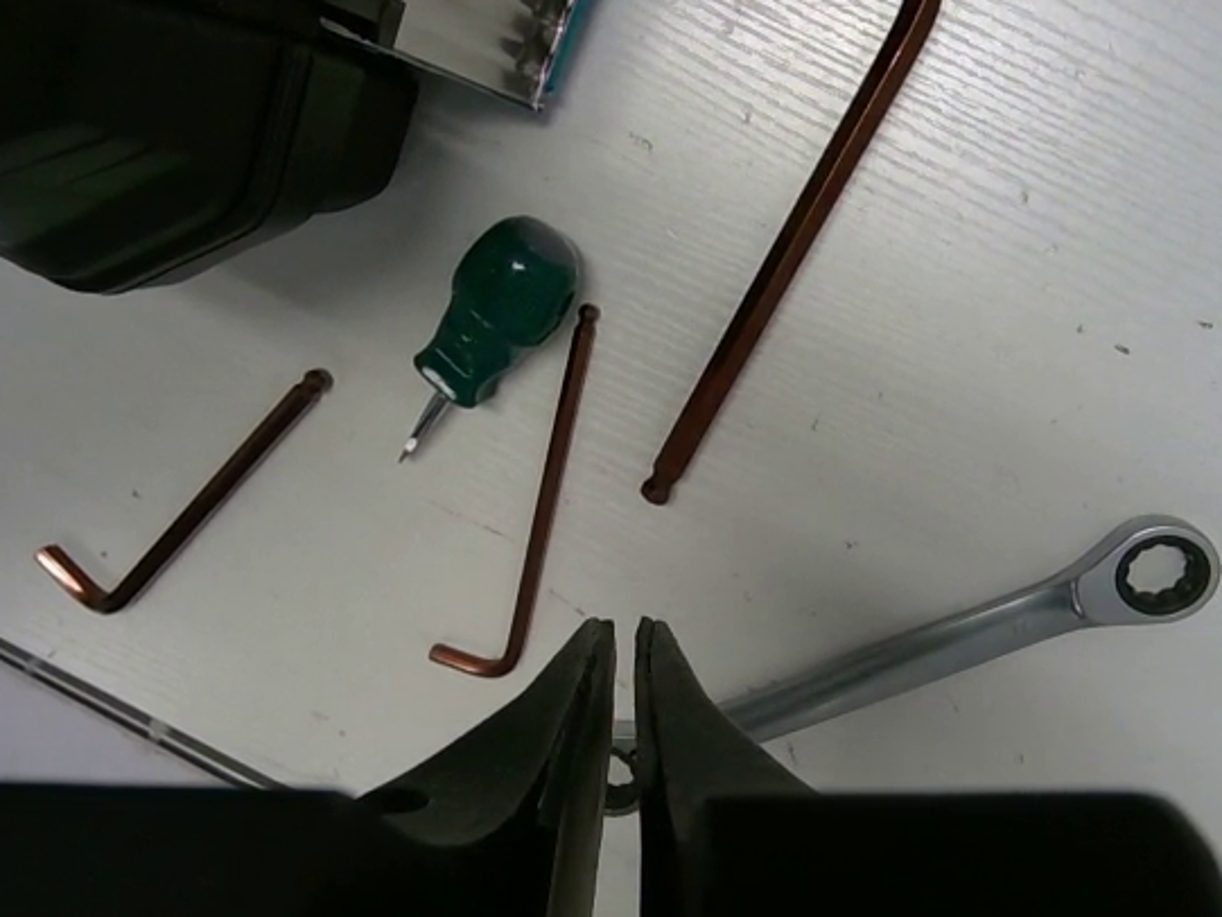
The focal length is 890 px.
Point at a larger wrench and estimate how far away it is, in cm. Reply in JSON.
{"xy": [1092, 595], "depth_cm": 27.0}
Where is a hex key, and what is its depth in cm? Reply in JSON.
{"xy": [308, 391], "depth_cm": 31.0}
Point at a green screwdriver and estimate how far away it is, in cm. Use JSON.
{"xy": [513, 285], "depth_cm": 25.6}
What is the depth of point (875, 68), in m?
0.239
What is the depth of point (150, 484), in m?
0.342
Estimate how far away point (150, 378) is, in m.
0.326
